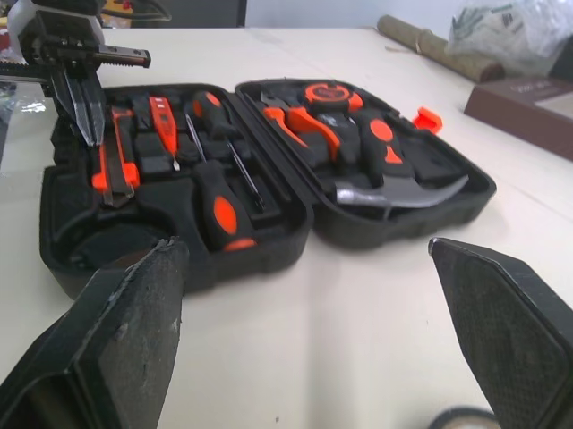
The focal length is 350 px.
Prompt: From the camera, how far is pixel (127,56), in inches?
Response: 11.4 inches.

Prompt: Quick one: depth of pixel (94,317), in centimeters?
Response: 5.8 centimeters.

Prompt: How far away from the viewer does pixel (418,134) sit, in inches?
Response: 12.0 inches.

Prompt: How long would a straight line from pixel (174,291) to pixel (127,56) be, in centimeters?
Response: 27.3 centimeters.

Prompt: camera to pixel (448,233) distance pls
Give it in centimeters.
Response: 24.4 centimeters.

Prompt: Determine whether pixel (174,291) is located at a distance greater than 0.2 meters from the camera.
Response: No.

